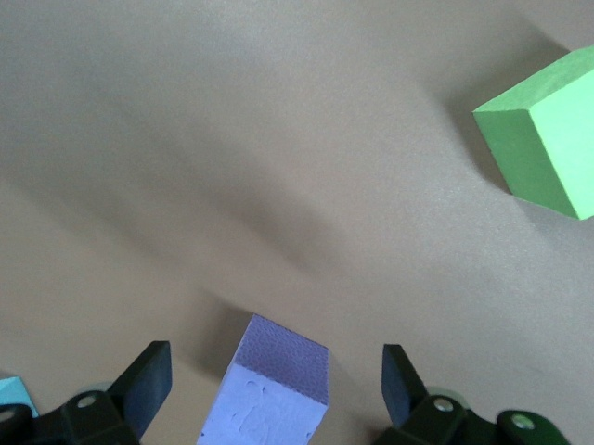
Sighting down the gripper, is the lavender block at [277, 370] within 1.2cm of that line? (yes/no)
No
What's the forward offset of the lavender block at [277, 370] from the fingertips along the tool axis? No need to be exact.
Roughly 4cm
